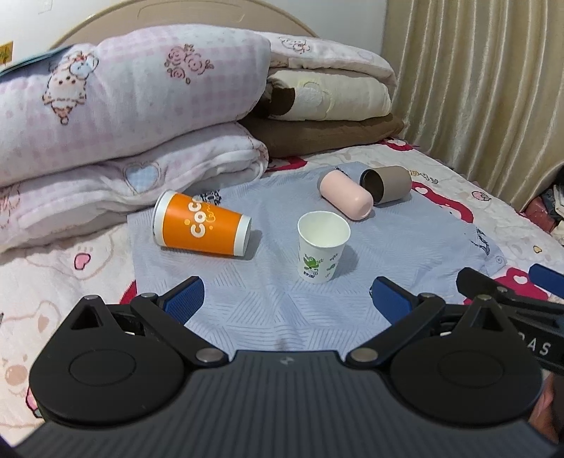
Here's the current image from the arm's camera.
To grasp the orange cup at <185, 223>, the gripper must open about 2.8 inches.
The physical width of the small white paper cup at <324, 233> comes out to 2.2 inches.
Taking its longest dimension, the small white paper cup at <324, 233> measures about 3.9 inches.
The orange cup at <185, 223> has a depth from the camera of 13.6 inches.
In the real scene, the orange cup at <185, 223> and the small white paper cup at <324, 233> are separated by 7.6 inches, point to point.
